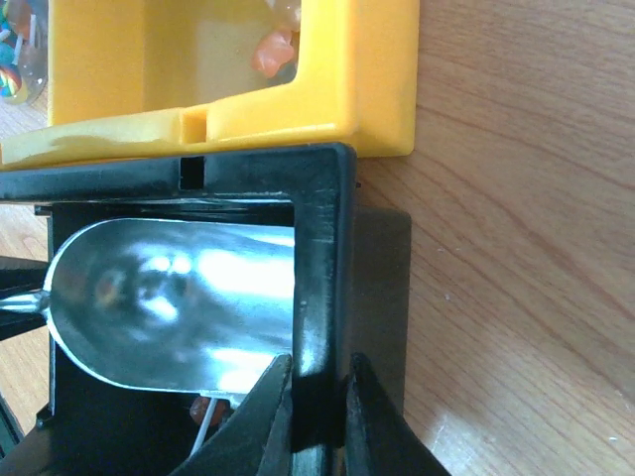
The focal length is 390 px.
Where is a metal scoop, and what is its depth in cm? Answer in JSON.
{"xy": [157, 304], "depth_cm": 13.6}
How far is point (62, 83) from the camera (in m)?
0.173
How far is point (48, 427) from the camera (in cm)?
17.1
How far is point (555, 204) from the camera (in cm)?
11.5
